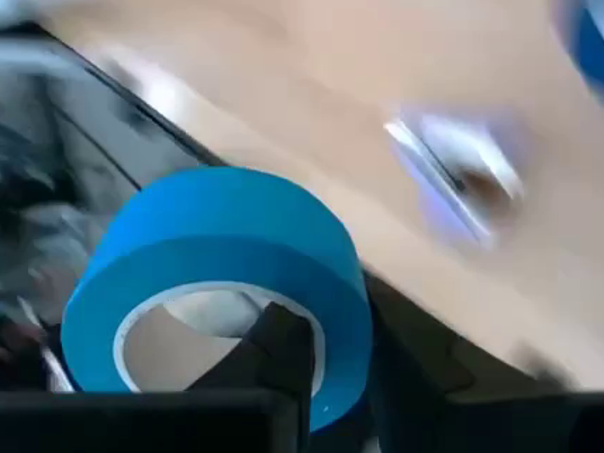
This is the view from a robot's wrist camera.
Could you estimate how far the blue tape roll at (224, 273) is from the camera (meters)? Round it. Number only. 0.08
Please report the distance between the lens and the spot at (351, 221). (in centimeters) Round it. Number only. 27
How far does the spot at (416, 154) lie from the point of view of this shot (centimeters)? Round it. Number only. 20
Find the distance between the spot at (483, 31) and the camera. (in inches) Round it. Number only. 7
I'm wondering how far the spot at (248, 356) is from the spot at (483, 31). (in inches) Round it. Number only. 6
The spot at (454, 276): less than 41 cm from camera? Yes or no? Yes
